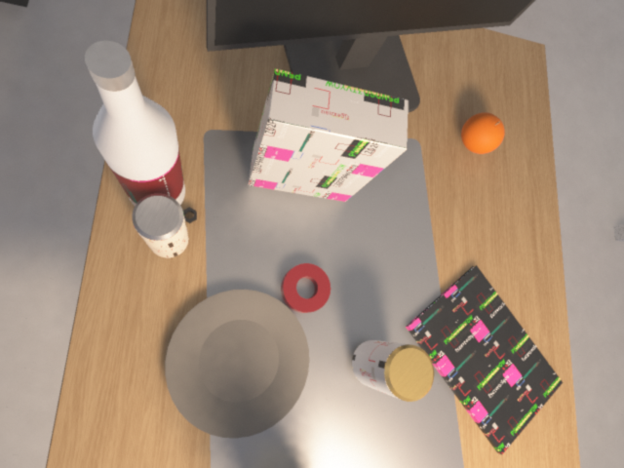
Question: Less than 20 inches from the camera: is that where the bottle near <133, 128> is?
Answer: Yes.

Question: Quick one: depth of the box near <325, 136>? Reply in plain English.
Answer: The box near <325, 136> is at a depth of 17.0 inches.

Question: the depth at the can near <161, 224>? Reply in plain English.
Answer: The camera is separated from the can near <161, 224> by 16.9 inches.

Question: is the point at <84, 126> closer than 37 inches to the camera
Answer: No.

